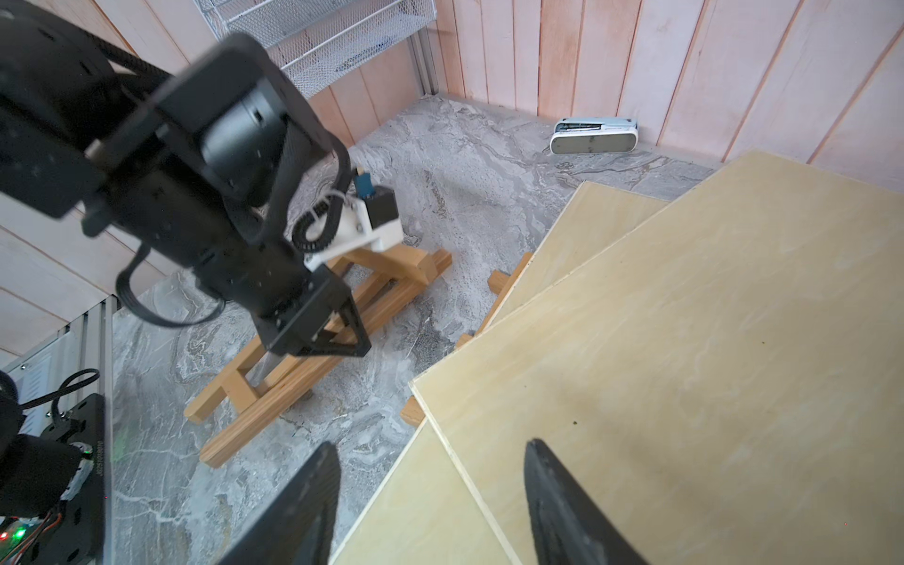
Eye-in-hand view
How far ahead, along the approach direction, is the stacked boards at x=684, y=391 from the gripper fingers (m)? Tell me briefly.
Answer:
The axial distance from the jaws to the stacked boards at x=684, y=391 is 0.086 meters.
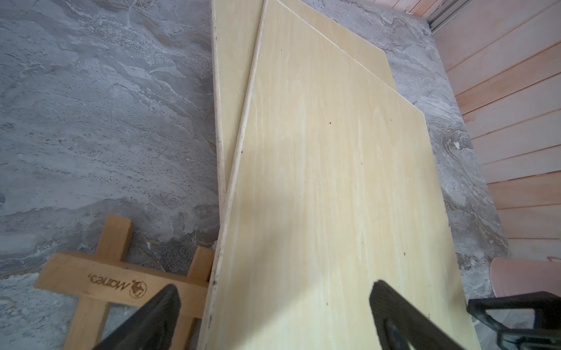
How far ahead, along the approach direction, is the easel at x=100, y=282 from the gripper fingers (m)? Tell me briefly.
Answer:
The axial distance from the jaws to the easel at x=100, y=282 is 0.031 meters.
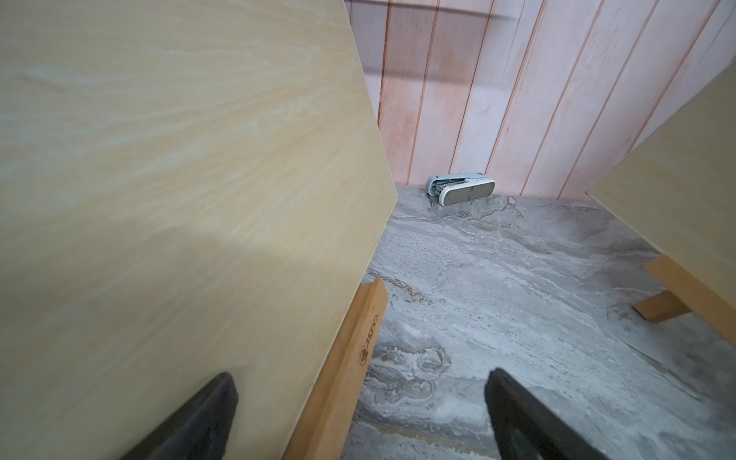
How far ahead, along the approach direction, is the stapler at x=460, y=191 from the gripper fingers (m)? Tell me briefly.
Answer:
The axial distance from the jaws to the stapler at x=460, y=191 is 0.307 meters.
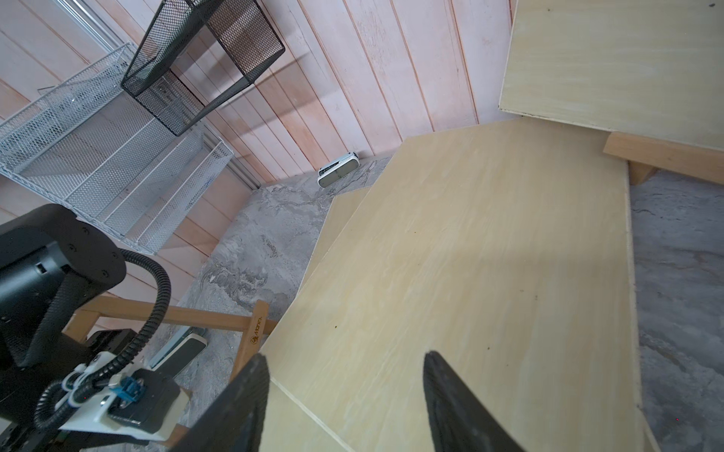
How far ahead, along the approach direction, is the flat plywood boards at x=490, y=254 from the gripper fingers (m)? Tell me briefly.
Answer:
The axial distance from the jaws to the flat plywood boards at x=490, y=254 is 0.152 meters.
